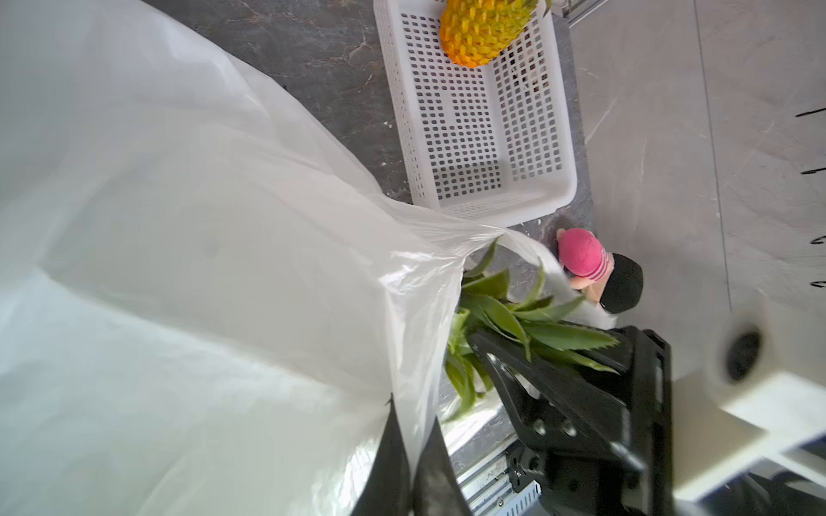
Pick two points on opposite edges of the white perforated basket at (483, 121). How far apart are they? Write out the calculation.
True size: about 24.7 cm
Edge pixels: (396, 120), (564, 92)
Size in the image = sqrt((564 - 396)^2 + (120 - 92)^2) = 170 px
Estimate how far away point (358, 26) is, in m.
0.384
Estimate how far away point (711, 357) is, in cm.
11.2
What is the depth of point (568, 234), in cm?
55.5
